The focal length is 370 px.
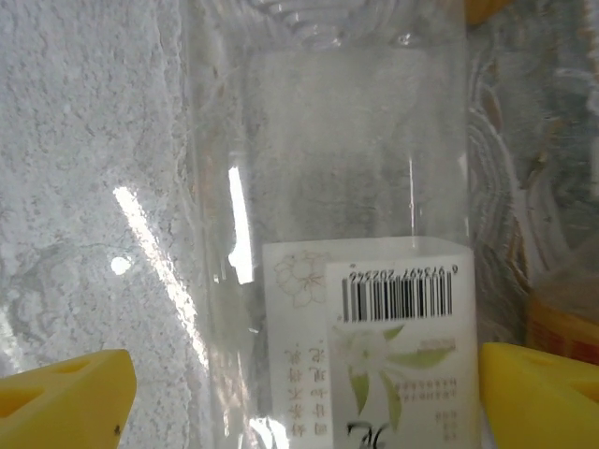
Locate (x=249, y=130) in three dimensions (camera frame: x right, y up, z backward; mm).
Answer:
(-19, 34, -132)

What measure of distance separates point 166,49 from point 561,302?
0.156m

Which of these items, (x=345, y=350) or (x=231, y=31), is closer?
(x=345, y=350)

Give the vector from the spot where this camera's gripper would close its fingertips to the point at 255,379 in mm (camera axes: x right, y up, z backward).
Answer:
(-18, -22, -43)

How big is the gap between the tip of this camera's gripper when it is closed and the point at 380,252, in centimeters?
5.3

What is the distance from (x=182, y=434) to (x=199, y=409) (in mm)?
13

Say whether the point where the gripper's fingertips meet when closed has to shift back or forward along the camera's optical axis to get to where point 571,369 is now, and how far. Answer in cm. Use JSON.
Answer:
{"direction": "back", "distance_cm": 2.0}

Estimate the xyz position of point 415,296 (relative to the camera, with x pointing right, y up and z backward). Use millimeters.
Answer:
(26, -16, -82)

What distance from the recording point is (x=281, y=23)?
0.427 ft

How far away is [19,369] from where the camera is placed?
0.470 ft

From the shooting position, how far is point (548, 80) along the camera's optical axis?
12.5cm

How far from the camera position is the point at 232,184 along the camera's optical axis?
134 mm

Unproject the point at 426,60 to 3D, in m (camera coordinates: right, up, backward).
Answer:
(0.044, 0.058, -0.127)

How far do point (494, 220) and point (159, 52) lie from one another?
135 millimetres

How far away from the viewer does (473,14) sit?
125mm

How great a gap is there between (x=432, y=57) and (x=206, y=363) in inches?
5.45

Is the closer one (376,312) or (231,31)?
(376,312)

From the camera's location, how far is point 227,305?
0.136 m

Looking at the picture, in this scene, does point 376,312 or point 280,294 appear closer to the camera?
point 376,312

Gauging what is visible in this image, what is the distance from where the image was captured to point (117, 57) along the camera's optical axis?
0.442 feet

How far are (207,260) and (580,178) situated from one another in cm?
13.5

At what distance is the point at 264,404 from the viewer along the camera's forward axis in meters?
0.136

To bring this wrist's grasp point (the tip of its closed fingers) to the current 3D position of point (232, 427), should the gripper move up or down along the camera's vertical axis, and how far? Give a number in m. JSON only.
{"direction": "down", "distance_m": 0.041}

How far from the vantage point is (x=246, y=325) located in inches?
5.32

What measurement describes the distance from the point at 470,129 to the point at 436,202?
2.8 cm
